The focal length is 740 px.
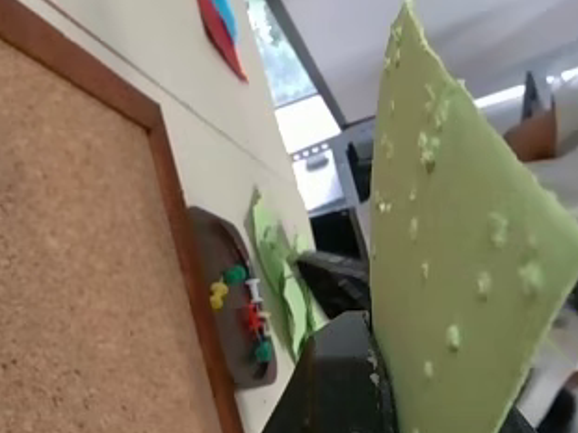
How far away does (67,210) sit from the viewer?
0.758 feet

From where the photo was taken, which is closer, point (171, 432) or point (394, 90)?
point (394, 90)

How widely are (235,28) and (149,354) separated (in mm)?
402

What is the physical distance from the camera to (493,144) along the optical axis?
0.062m

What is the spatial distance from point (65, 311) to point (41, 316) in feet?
0.040

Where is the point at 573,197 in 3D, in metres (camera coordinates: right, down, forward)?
(0.377, -0.024, 0.974)

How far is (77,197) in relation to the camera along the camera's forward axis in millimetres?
239

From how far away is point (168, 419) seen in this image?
0.249m

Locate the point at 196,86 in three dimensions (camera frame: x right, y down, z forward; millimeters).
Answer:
(-55, -76, 442)

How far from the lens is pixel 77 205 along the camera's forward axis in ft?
0.781

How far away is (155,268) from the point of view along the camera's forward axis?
282 mm

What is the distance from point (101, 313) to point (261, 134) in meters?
0.357

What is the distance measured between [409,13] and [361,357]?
0.146 feet

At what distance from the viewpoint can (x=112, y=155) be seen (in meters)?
0.280

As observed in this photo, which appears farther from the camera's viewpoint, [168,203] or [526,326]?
[168,203]

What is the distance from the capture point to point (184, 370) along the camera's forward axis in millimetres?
275

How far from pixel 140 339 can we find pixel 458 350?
7.92 inches

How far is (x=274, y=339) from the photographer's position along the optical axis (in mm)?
417

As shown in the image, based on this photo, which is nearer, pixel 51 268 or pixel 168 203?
pixel 51 268

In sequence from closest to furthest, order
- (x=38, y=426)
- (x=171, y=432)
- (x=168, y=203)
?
(x=38, y=426), (x=171, y=432), (x=168, y=203)

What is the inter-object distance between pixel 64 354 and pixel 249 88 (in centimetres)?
41.5

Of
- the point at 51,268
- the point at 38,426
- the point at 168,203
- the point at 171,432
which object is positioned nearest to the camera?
the point at 38,426

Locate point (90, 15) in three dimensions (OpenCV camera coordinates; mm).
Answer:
(-86, -86, 328)
